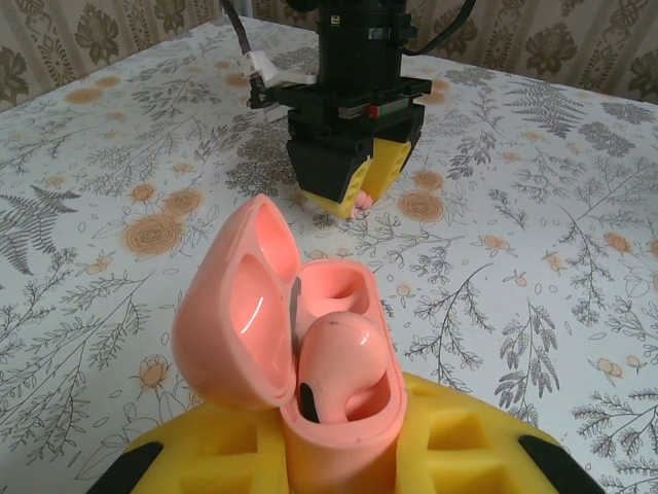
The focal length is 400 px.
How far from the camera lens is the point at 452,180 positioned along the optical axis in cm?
37.6

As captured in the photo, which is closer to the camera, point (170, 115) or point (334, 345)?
point (334, 345)

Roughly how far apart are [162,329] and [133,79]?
0.385 m

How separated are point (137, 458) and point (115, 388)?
0.637 ft

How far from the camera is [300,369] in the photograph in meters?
0.072

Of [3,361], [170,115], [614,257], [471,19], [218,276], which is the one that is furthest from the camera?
[471,19]

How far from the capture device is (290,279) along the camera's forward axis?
8.8 cm

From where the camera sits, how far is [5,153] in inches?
14.72

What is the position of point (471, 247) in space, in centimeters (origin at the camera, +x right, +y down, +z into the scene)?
(11.0, 0.0, 31.6)

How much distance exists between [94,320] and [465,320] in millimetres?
241

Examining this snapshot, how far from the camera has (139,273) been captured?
0.282m

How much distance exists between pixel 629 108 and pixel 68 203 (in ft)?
2.087

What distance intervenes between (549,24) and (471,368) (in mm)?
543

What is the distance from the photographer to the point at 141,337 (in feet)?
0.812

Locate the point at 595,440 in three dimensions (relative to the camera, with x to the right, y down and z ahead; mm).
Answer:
(144, 105, 216)

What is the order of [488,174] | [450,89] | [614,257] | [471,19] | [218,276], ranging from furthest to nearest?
[471,19] > [450,89] > [488,174] > [614,257] > [218,276]

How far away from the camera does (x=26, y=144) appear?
1.267 ft

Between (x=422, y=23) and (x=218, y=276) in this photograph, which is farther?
(x=422, y=23)

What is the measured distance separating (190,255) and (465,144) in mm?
300

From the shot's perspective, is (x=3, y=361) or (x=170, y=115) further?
(x=170, y=115)

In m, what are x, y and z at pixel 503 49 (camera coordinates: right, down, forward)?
(0.258, -0.299, 0.600)

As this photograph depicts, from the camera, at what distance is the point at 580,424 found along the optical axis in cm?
22.2

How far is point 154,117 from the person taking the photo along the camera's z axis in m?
0.432
